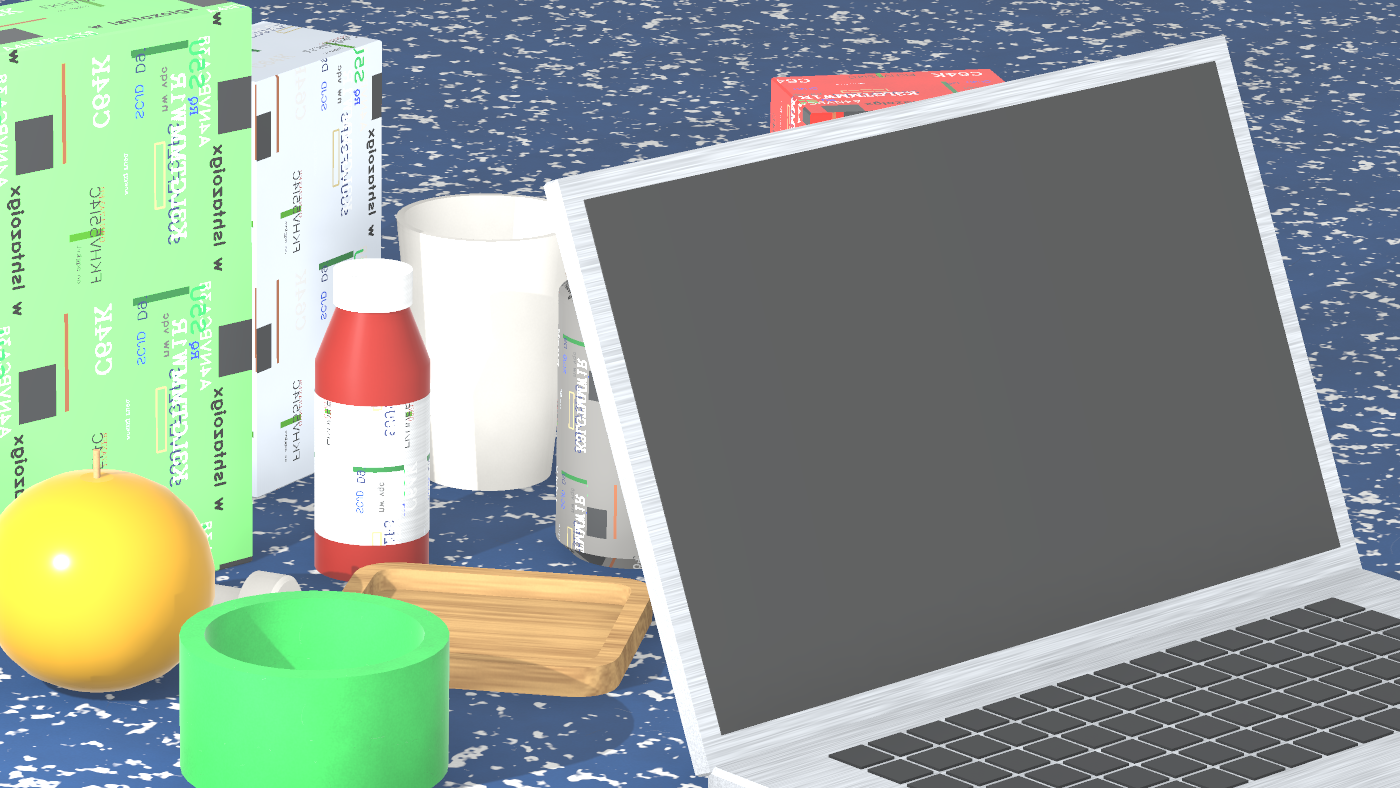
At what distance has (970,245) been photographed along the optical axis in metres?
2.218

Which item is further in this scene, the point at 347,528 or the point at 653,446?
the point at 347,528

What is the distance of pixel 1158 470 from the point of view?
2260mm

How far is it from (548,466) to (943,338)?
289 mm

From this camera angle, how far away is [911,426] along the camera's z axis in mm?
2184

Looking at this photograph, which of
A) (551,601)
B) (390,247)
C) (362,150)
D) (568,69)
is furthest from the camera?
(568,69)

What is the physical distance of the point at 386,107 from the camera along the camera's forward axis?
9.920 feet

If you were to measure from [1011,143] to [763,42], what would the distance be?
0.939m

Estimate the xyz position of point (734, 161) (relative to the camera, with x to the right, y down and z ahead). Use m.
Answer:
(0.012, -0.082, 2.152)

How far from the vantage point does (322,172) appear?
241.6 cm

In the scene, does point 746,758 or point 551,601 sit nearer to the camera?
point 746,758

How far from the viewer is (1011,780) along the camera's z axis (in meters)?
2.088

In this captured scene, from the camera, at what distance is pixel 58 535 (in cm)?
215.7

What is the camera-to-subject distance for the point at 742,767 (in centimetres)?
209.8

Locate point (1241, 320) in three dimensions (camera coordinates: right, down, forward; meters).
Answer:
(0.203, -0.028, 2.302)

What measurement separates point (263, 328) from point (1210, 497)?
386mm

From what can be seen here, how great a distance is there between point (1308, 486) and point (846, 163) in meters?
0.246
